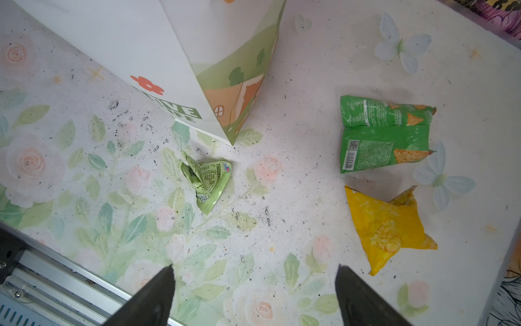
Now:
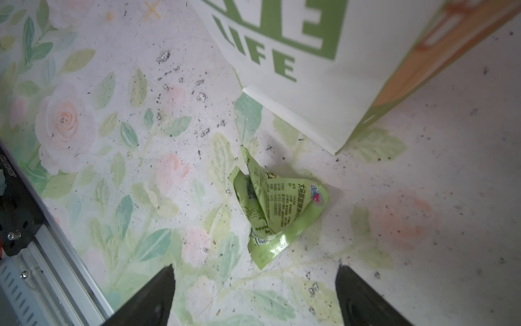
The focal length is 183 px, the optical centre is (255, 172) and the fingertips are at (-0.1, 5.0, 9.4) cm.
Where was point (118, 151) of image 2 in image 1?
[90, 174]
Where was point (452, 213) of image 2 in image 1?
[285, 160]
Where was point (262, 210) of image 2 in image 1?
[199, 179]
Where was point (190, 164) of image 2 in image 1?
[150, 170]
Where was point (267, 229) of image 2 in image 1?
[202, 186]
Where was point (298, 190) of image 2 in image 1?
[216, 167]
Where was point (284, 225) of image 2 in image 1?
[212, 184]
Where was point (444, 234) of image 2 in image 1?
[285, 170]
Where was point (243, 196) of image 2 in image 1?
[188, 174]
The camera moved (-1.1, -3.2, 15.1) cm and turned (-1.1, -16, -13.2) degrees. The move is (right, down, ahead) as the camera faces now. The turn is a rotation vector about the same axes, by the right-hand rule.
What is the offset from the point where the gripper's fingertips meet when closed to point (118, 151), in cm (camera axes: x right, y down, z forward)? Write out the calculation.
In image 1: (90, 174)
Lens distortion: small
Corrected for the turn = (90, 174) rotated by (1.1, 16, 13.2) degrees = (168, 144)
Disparity in x = 168 − 118 = 50 px
Pixels from centre = 168 − 255 = -87 px
Depth = (focal length × move right − pixels from centre × move ahead) / disparity = (183 × (-1.1) − (-87) × 15.1) / 50 = (-201.3 − (-1313.7)) / 50 = 1112.4 / 50 = 22.2 cm
Right of the camera = (x − centre x) × depth / focal length = (118 − 255) × 22.2 / 183 = -16.6 cm
Down from the camera = (y − centre y) × depth / focal length = (151 − 172) × 22.2 / 183 = -2.5 cm
Offset = (right, down, depth) − fingertips = (-16.6, -2.5, 22.2) − (-0.1, 5.0, 9.4) = (-16.5, -7.5, 12.8) cm
Would closing now pinch that exact spot? no
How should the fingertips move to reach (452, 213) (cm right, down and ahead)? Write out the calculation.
In image 1: (285, 160)
Lens distortion: small
Corrected for the turn = (285, 160) rotated by (1.1, 16, 13.2) degrees = (344, 169)
Disparity in x = 344 − 452 = -108 px
Pixels from centre = 344 − 255 = 89 px
Depth = (focal length × move right − pixels from centre × move ahead) / disparity = (183 × (-1.1) − 89 × 15.1) / (-108) = (-201.3 − 1343.9) / (-108) = -1545.2 / (-108) = 14.3 cm
Right of the camera ≈ 15.5 cm
Down from the camera ≈ 3.0 cm
Offset = (right, down, depth) − fingertips = (15.5, 3.0, 14.3) − (-0.1, 5.0, 9.4) = (15.6, -2.0, 4.9) cm
Would closing now pinch that exact spot? no
